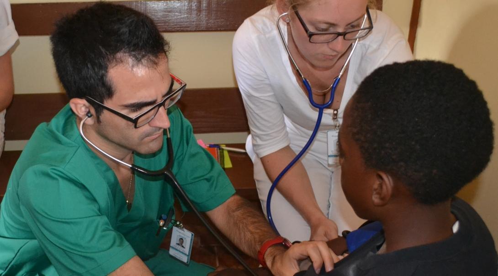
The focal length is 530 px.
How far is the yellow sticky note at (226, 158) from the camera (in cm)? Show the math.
Endpoints: (224, 144), (228, 168)
Real size: about 10.4 cm
Size in the image = sqrt((228 - 224)^2 + (168 - 144)^2) = 24 px
Depth = focal length * real size / size in the image = 530 * 10.4 / 24 = 229.7 cm
